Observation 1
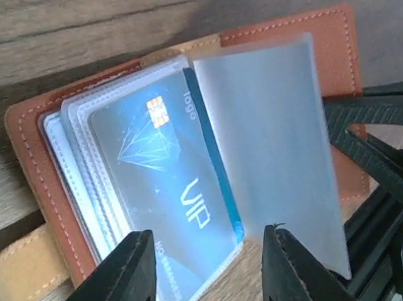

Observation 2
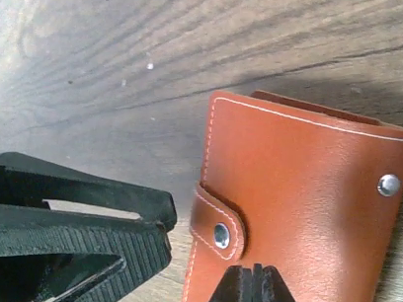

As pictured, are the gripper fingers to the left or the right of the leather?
left
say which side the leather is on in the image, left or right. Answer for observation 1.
right
